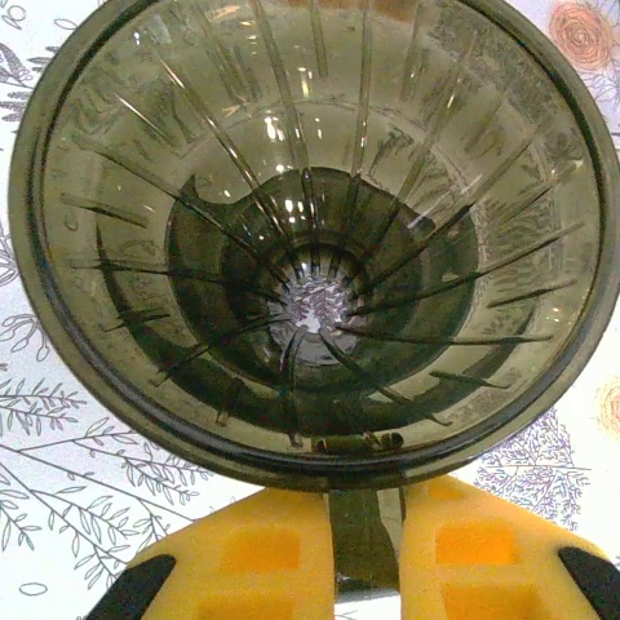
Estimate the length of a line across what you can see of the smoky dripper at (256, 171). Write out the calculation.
Real size ≈ 9.9 cm
Edges: (67, 39), (566, 387)
Apparent size = √((566 - 67)² + (387 - 39)²) = 608 px
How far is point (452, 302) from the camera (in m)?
0.127
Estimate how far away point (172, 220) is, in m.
0.116
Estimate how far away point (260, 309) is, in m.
0.148
